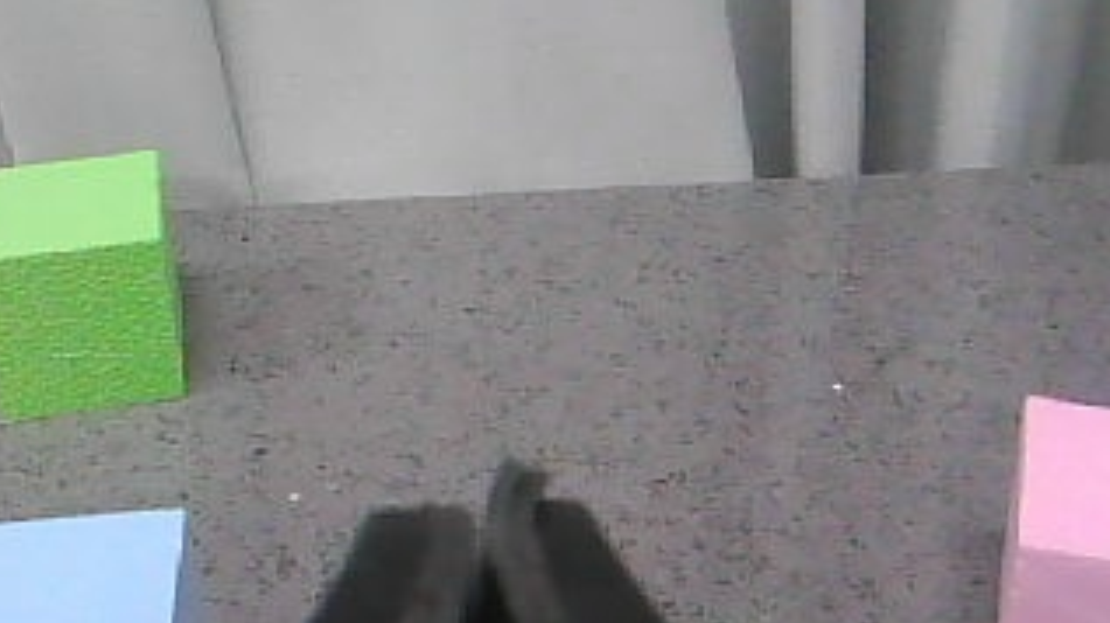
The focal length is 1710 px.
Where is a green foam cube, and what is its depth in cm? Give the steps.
Pixel: (68, 253)
Edge pixels: (54, 164), (88, 406)
Apparent size = sqrt((88 - 54)^2 + (406 - 164)^2) = 244 px
Real size ≈ 8.1 cm
Depth = focal length * real size / apparent size = 1710 * 8.1 / 244 = 56.8 cm
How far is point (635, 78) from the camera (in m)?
0.65
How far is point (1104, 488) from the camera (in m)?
0.40
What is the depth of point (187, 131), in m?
0.65
